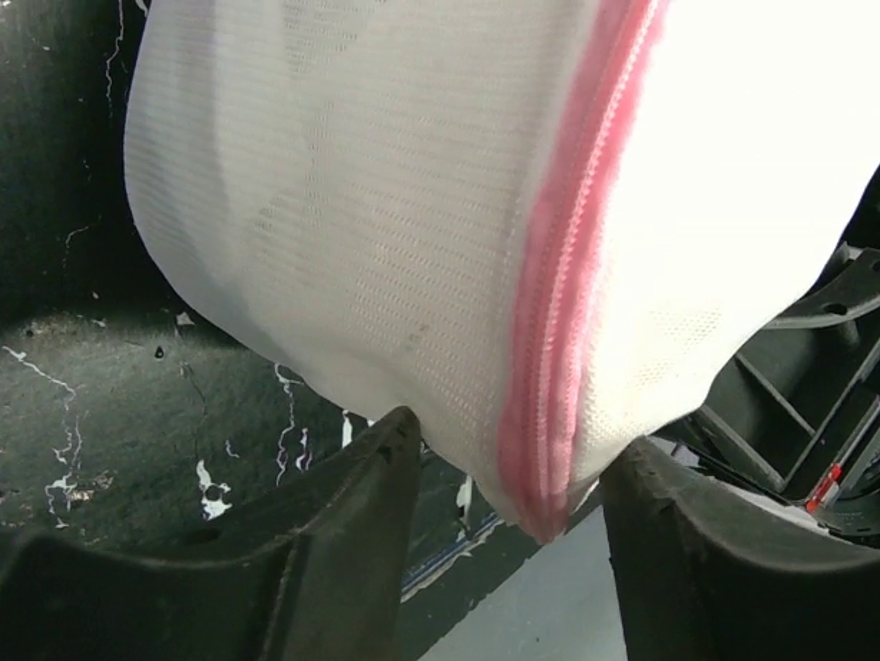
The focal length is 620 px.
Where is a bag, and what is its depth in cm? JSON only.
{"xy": [490, 201], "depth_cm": 10.3}
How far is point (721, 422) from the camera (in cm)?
20.4
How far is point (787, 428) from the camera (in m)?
0.219
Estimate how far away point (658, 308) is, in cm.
10.9
